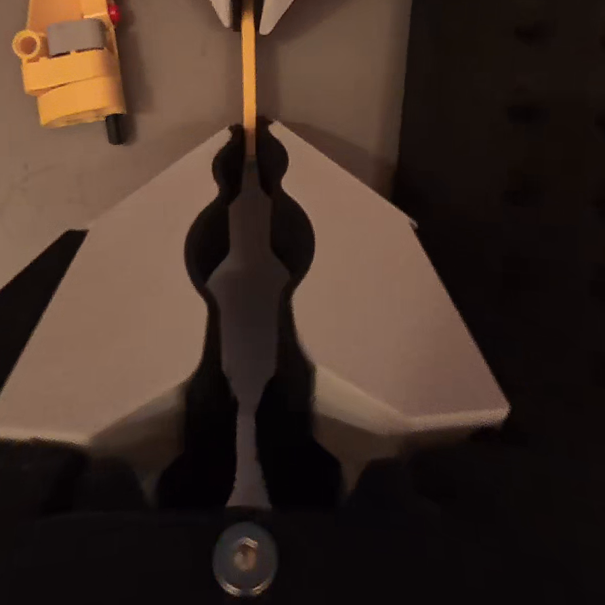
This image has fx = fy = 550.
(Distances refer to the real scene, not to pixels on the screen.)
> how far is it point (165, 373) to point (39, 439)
~1.6 centimetres
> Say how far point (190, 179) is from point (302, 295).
~3.7 centimetres
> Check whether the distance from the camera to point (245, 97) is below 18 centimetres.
yes
